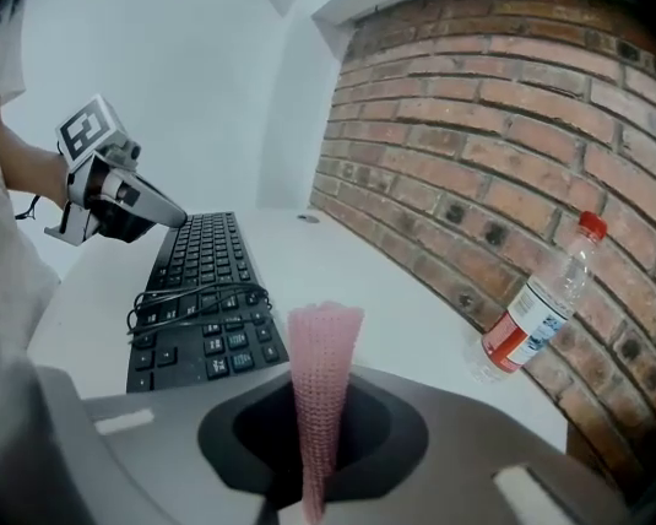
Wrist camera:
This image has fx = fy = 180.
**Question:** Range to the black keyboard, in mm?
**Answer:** Somewhere near 210 millimetres.

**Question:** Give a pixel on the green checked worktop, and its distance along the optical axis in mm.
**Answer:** I can't spot any green checked worktop.

